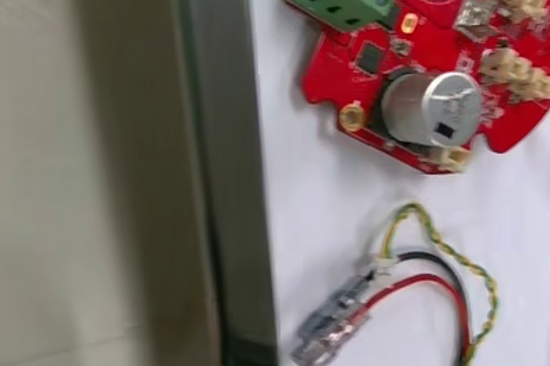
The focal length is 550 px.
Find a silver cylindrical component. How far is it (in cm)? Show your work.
Location: (412, 106)
Opposite edges: (431, 76), (431, 145)
Apparent span = 145 - 76 = 69 px
Actual span ≈ 1.6 cm
Depth = focal length · actual span / apparent span = 550 · 1.6 / 69 = 12.8 cm
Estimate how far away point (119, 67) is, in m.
0.105
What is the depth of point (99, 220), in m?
0.109
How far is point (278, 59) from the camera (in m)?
0.123
